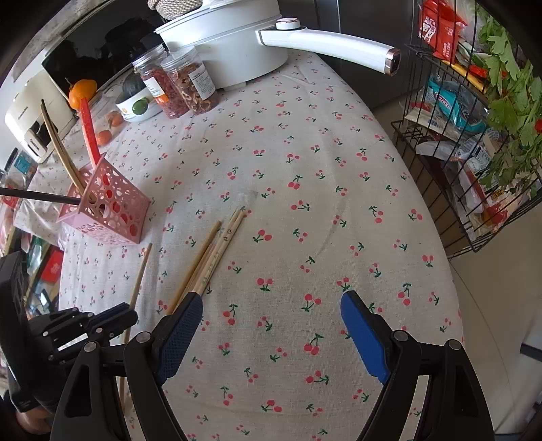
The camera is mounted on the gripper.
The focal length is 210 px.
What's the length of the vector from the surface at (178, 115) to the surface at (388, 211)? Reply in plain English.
roughly 371 millimeters
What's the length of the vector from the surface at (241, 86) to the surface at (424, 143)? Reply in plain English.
roughly 348 millimeters
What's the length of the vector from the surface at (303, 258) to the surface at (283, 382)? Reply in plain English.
roughly 108 millimeters
